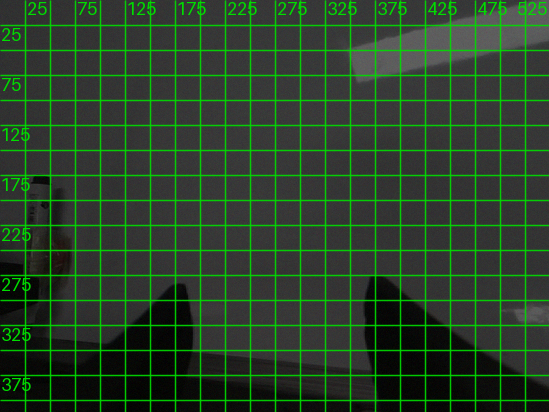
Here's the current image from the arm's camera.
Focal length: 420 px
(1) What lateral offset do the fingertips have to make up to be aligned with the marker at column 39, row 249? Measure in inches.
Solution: Roughly 6.3 inches left.
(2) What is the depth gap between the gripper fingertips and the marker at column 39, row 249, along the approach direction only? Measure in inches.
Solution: Roughly 6.2 inches ahead of the tips.
